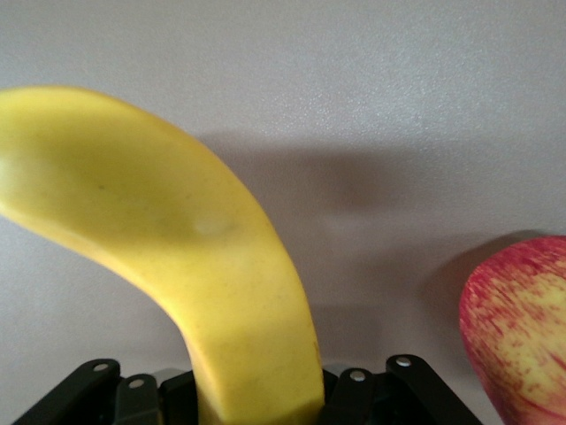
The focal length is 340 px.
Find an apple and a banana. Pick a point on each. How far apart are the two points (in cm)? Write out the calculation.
Apple: at (514, 296), depth ≈ 10.9 cm
Banana: at (101, 177), depth ≈ 7.4 cm
Difference across the image ≈ 11.9 cm
Depth difference = 10.9 - 7.4 = 3.5 cm
Distance = √(difference across the image² + depth difference²) = √(11.9² + 3.5²) = 12.4 cm
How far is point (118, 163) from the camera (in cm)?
7.5
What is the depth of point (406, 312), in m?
0.155
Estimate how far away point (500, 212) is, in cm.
13.9
